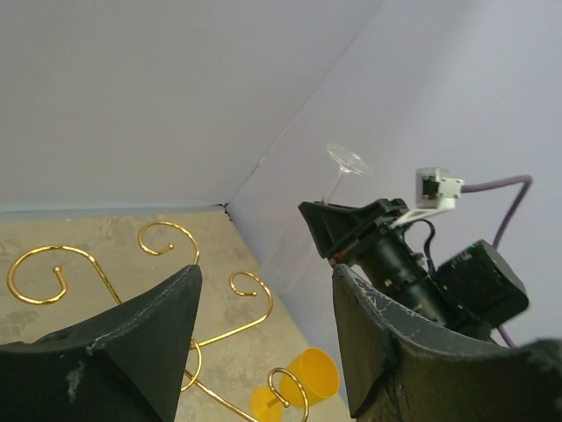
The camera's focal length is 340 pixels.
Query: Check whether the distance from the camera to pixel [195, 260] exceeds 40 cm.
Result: Yes.
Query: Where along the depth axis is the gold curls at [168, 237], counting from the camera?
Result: About 78.7 cm.
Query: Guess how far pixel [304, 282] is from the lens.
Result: About 87.7 cm.
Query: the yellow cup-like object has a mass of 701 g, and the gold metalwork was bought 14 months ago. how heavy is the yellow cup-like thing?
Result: it has a mass of 701 g.
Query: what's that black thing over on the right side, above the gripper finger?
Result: part of a robot arm
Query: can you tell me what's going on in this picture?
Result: a black gripper is over a beige surface with curly gold metalwork and a yellow cup-like object, with a black robot arm and a cable on the right and plain grey walls behind.
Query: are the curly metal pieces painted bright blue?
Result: no, they're gold
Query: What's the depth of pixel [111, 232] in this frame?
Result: About 70.2 cm.
